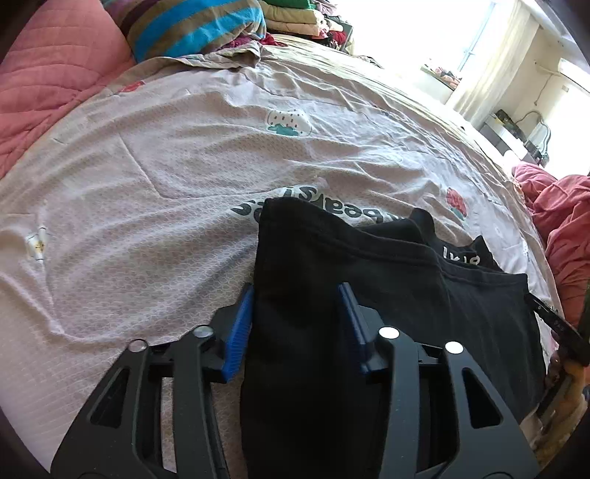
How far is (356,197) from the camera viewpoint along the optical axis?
0.22 meters

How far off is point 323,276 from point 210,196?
10.4 centimetres

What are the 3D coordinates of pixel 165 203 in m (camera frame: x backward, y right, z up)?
(-0.154, -0.099, 0.024)

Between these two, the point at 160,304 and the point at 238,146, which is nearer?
the point at 160,304

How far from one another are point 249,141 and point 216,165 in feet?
0.16

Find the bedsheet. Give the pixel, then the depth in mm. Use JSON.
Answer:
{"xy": [166, 177], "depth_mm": 167}

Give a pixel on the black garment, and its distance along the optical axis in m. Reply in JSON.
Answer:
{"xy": [387, 294], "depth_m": 0.135}

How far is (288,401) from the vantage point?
0.304 feet

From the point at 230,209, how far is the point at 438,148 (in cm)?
48.8

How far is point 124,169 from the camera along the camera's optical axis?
6.19 inches

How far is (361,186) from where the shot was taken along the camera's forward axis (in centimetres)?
22.4

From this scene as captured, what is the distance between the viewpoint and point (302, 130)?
0.842ft

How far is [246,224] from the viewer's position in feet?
0.52

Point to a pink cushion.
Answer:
(48, 74)

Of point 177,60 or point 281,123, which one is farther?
point 177,60

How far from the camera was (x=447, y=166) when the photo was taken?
1.227ft

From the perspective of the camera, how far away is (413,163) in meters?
0.30

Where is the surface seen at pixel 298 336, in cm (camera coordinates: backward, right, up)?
(-11.3, 0.2, -5.4)

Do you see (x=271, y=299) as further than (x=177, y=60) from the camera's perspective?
No

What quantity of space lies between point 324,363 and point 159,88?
382 mm
